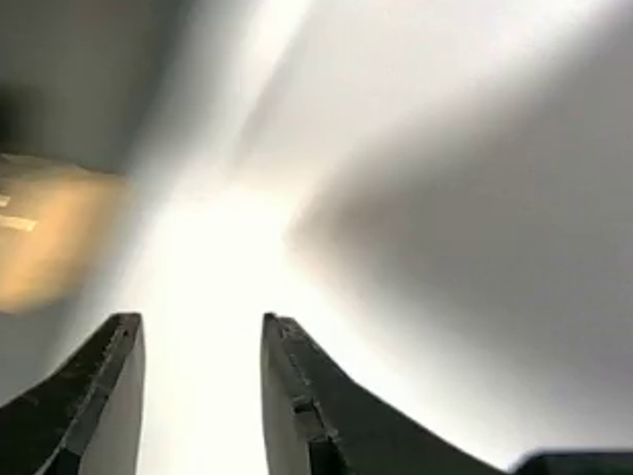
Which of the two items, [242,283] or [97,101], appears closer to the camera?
[97,101]

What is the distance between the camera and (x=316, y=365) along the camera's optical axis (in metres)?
0.116

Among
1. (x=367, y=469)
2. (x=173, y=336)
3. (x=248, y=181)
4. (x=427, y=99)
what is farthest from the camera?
(x=173, y=336)

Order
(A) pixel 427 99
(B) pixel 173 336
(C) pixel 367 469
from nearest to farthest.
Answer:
(C) pixel 367 469 → (A) pixel 427 99 → (B) pixel 173 336

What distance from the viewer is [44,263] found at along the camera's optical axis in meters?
0.164

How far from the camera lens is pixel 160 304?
211 millimetres

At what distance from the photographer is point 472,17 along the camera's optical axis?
13.2 cm

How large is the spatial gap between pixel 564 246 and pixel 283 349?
0.049 meters

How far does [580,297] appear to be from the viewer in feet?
0.449

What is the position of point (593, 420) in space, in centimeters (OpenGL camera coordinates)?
(4.6, -3.1, -14.3)

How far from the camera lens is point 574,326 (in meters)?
0.139

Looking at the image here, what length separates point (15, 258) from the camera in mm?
159

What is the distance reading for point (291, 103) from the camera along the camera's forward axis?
161 mm

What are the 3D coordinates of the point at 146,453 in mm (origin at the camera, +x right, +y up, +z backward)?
(-52, -65, -241)

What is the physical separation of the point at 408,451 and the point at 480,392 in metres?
0.073

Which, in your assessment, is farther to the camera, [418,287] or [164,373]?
[164,373]

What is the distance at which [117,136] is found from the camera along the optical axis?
0.170m

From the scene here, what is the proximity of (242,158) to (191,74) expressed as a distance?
2.1 cm

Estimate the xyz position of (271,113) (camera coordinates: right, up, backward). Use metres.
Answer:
(-0.010, 0.025, -0.165)

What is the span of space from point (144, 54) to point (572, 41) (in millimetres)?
80

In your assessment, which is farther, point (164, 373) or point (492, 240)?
point (164, 373)

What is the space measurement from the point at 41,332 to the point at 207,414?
5.0 cm

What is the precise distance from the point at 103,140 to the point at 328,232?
5.1 cm
